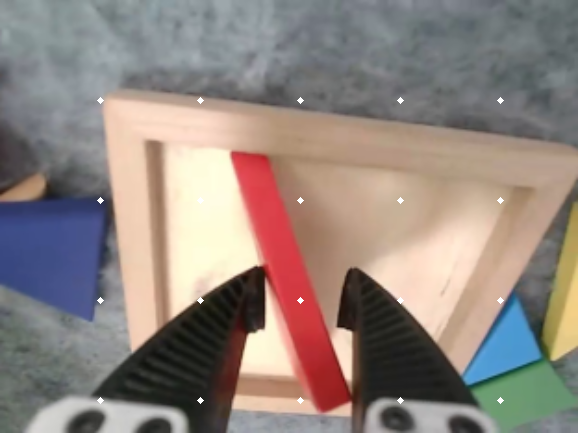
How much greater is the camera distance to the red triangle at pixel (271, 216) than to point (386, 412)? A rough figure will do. Around 4 cm, I think.
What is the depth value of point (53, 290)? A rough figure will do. It's about 14 cm away.
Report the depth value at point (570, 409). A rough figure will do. It's 19 cm away.
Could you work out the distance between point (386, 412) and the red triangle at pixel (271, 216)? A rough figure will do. It's about 5 cm.
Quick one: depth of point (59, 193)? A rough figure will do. It's roughly 13 cm from the lens.
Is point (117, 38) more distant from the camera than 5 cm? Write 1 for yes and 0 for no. 1
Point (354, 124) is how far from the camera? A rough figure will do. Roughly 10 cm from the viewpoint.
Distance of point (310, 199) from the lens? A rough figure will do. It's about 12 cm away.
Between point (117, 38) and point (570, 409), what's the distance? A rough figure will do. I get 23 cm.
